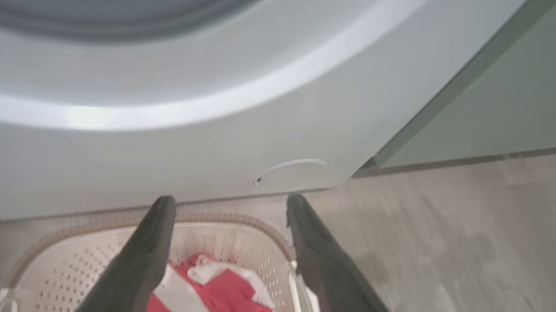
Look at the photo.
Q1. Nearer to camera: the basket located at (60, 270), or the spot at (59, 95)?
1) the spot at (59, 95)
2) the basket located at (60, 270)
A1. 1

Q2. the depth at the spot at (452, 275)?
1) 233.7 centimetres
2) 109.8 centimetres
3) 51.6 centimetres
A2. 3

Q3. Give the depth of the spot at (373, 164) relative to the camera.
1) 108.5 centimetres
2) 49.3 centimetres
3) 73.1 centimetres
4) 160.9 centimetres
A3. 2

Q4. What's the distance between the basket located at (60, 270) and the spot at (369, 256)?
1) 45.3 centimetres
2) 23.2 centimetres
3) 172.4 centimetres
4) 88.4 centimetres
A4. 1

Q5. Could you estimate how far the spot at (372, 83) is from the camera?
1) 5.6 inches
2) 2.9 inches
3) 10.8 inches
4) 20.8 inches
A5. 3

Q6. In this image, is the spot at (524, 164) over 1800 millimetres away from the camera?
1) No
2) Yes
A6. 1

